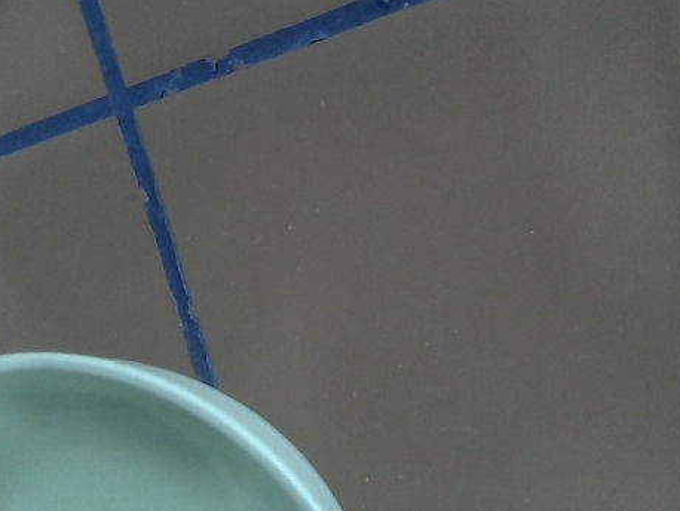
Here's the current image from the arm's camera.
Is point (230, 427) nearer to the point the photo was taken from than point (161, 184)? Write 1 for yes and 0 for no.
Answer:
1
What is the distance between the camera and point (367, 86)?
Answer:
29.1 cm
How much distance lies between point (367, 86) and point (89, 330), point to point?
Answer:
18.4 cm
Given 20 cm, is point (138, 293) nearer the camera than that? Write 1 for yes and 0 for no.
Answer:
0
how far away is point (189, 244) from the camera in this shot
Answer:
32.3 cm
